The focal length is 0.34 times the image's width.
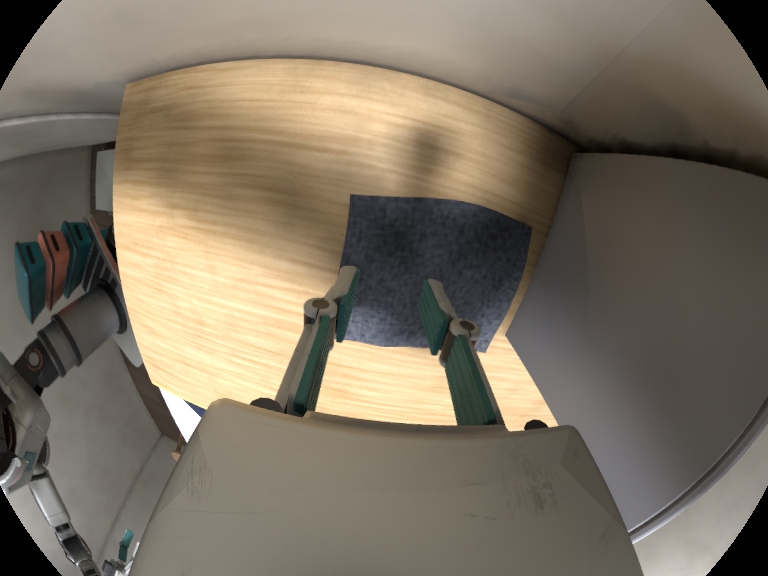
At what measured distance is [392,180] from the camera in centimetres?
17.5

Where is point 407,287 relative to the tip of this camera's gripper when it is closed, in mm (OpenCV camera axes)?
(15, -8, 37)

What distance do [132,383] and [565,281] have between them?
2.896m

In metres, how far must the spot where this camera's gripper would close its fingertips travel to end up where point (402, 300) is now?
0.043

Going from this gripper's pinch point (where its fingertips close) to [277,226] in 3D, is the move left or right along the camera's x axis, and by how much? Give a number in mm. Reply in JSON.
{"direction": "left", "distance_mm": 88}

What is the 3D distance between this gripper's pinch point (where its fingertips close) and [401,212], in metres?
0.065

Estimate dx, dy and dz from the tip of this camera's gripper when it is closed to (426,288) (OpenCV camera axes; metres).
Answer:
(0.025, -0.007, 0.003)

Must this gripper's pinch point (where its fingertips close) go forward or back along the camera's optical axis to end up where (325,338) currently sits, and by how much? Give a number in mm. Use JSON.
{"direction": "back", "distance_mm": 66}

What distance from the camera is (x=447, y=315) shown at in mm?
141

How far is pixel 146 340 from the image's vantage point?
0.245m

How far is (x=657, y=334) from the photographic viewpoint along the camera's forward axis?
7.6cm

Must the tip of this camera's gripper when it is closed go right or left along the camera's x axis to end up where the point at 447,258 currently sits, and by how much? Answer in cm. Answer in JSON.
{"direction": "right", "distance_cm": 4.6}

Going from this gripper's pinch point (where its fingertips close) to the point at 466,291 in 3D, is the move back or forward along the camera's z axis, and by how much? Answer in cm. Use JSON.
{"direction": "forward", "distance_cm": 3.7}

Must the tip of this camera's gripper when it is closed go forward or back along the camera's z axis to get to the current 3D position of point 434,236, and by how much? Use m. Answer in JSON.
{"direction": "forward", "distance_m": 0.019}

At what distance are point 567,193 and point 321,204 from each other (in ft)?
0.646

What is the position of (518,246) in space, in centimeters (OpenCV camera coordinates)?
(11.0, -3.4, 19.2)

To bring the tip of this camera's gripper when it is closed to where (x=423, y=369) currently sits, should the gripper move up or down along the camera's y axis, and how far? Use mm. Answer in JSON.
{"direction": "down", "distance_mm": 73}

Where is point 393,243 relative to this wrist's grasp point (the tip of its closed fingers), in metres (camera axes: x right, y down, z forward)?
(0.003, -0.041, 0.022)

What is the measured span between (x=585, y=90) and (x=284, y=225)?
220 millimetres

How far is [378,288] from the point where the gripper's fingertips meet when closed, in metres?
0.039
